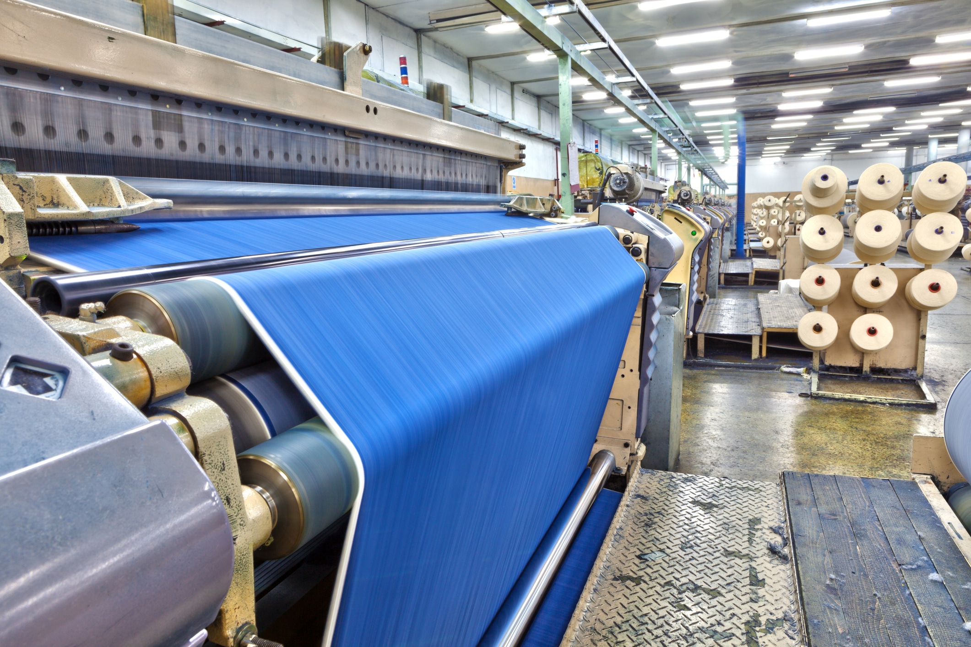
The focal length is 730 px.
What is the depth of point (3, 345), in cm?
116.2
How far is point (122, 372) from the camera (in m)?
1.277
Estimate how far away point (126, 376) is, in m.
1.280
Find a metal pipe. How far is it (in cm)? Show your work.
Pixel: (140, 277)
Opposite edges: (35, 292), (590, 222)
Apparent size = √((590 - 35)² + (292 - 222)²) = 559 px
Real size ≈ 117.3 cm
Depth = focal length × real size / apparent size = 730 × 117.3 / 559 = 153.2 cm
